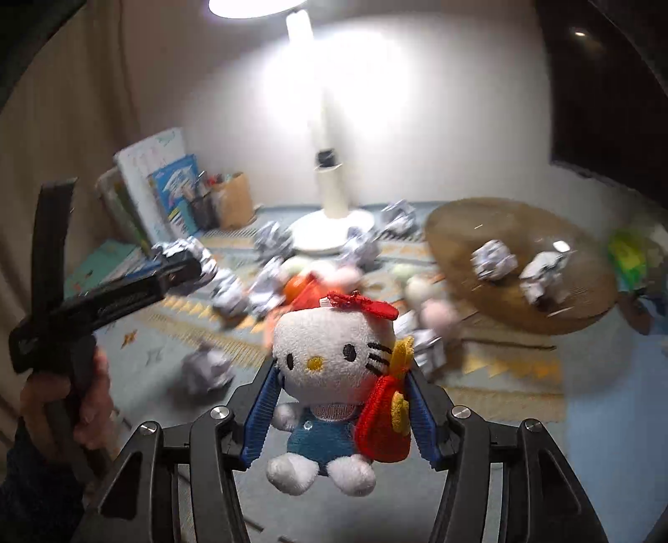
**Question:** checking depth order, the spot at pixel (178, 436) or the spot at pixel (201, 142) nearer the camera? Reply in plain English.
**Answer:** The spot at pixel (178, 436) is closest.

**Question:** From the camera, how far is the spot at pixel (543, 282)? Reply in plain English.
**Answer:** It's about 8.9 in away.

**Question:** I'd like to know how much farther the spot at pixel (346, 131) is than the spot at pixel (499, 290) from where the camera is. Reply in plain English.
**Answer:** That's about 5.2 in.

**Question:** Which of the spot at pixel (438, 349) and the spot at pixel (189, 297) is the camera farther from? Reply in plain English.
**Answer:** the spot at pixel (189, 297)

